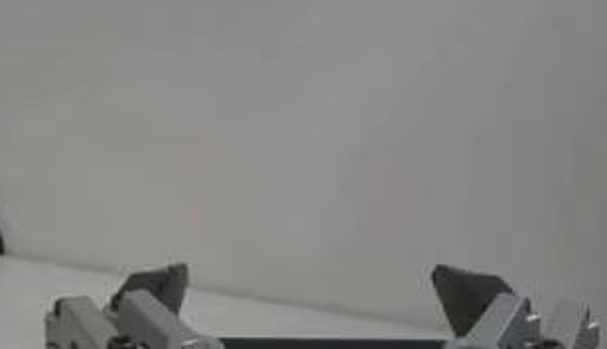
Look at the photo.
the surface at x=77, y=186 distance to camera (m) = 0.598
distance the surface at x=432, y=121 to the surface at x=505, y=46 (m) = 0.086
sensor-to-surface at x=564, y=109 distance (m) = 0.541
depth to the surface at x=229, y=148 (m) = 0.577
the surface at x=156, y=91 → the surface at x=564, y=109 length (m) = 0.353
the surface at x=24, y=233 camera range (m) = 0.611
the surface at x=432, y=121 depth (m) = 0.554
